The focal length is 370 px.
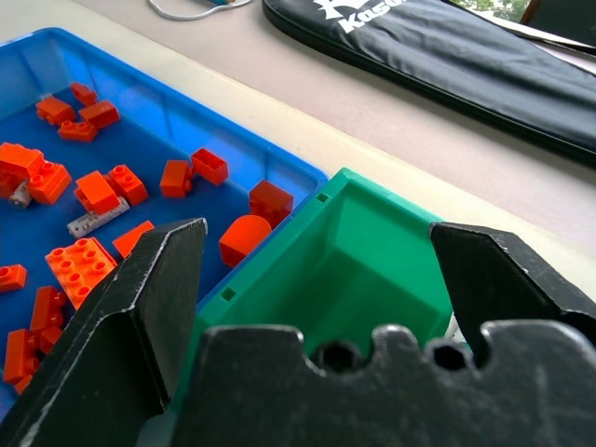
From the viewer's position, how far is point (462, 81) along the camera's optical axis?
1.293ft

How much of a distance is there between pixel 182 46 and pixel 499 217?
42.4 cm

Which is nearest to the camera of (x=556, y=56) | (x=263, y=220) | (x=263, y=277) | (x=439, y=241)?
(x=439, y=241)

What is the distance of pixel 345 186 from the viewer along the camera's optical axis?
0.795 feet

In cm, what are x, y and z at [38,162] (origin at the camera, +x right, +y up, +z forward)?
(-21.2, 5.0, 30.2)

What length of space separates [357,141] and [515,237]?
324mm

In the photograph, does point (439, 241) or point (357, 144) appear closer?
point (439, 241)

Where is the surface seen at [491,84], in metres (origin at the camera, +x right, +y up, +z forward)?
(0.211, 0.148, 0.391)

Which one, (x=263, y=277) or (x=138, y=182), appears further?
(x=138, y=182)

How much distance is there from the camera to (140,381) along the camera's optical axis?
0.064 meters

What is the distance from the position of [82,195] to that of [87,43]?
6.05 inches

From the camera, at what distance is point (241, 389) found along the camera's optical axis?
1.74 inches

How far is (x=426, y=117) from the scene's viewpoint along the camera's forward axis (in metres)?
0.407

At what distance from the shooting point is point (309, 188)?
0.267 meters

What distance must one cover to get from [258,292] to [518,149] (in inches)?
12.74

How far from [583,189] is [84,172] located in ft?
1.535

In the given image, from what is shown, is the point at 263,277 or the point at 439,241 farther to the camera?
the point at 263,277

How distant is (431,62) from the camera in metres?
0.410

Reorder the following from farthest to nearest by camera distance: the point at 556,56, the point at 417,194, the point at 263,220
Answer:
the point at 556,56 → the point at 417,194 → the point at 263,220

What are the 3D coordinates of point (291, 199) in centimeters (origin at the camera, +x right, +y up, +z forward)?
(-0.2, 1.7, 27.8)

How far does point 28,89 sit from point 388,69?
38.5cm

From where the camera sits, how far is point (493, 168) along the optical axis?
0.365m

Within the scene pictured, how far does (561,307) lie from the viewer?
0.189ft
